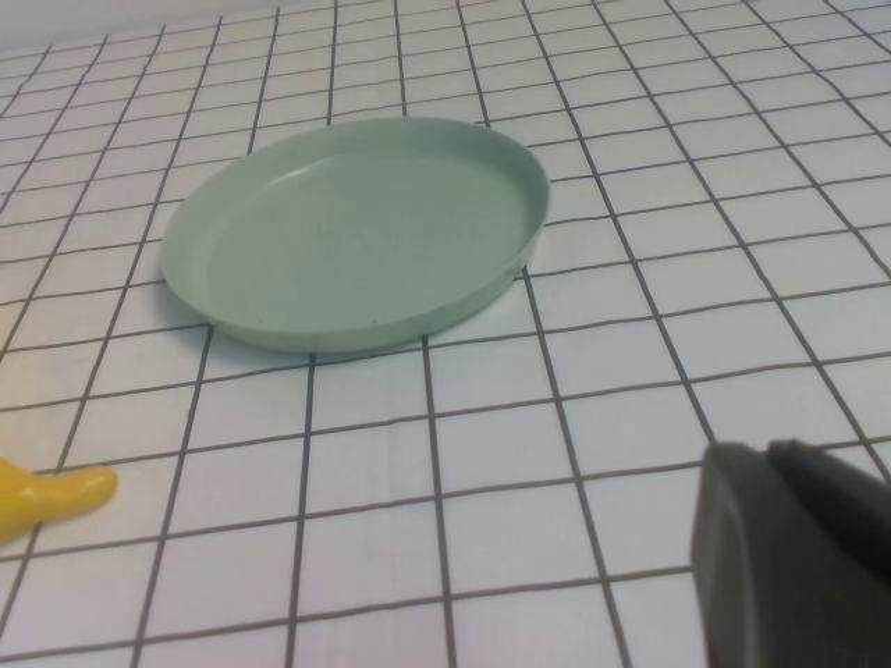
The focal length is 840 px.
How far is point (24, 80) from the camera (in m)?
0.640
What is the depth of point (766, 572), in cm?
8.4
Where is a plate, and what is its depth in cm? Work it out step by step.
Pixel: (359, 235)
Opposite edges: (162, 262), (546, 210)
Span in pixels = √((546 - 162)² + (262 - 210)²) = 388 px
Real span ≈ 18.5 cm
Depth = focal length × real span / span in pixels = 840 × 18.5 / 388 = 40.1 cm
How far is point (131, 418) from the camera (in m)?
0.354
